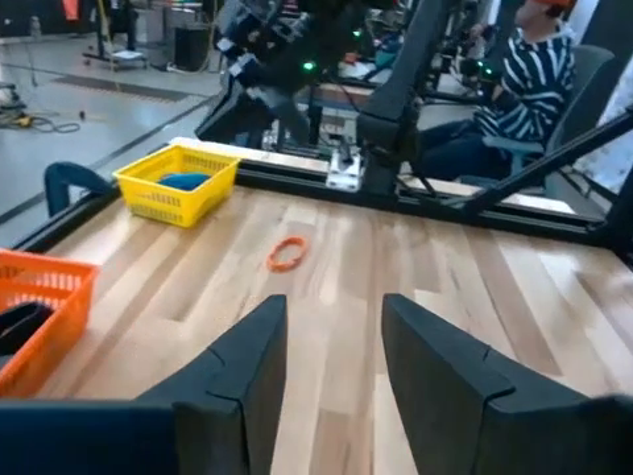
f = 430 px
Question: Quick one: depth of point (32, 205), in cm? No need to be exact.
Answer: approximately 225 centimetres

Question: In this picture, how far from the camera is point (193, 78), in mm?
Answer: approximately 5424 millimetres

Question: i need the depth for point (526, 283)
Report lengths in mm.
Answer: approximately 539 millimetres

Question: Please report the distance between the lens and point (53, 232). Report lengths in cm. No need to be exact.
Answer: approximately 46 centimetres

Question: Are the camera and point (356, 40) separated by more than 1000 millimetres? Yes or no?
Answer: no

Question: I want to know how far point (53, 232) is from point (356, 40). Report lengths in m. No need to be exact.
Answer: approximately 0.39 metres

